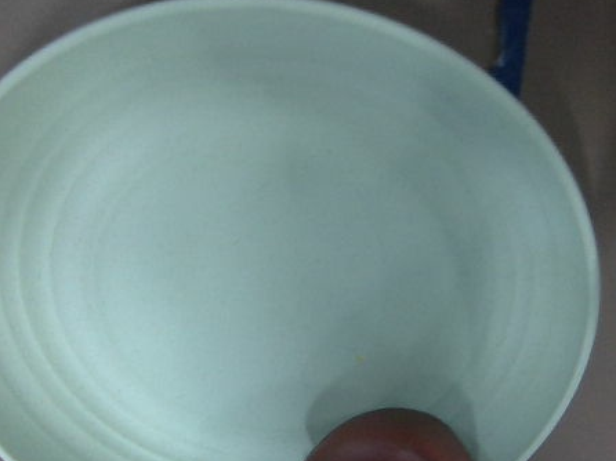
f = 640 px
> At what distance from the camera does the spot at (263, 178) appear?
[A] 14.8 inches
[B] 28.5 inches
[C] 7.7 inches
C
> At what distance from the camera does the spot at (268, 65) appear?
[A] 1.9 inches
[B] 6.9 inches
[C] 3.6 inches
B
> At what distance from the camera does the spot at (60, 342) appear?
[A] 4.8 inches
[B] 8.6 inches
B
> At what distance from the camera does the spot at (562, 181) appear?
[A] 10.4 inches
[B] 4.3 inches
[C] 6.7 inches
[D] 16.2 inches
C
